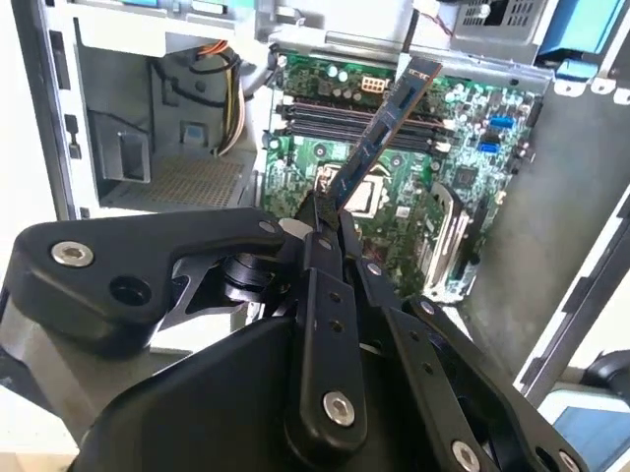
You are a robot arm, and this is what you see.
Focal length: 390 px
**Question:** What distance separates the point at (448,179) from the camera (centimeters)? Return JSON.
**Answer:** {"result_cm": 38.7}

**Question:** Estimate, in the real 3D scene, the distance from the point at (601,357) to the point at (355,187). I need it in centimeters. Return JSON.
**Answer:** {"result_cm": 56.5}

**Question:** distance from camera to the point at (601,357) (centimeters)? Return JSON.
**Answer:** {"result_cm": 52.9}

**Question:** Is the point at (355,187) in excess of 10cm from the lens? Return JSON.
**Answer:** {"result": true}

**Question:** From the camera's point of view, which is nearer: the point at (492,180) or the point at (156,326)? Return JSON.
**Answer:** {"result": "point at (156,326)"}

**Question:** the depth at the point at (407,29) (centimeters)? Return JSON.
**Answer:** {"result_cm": 33.7}

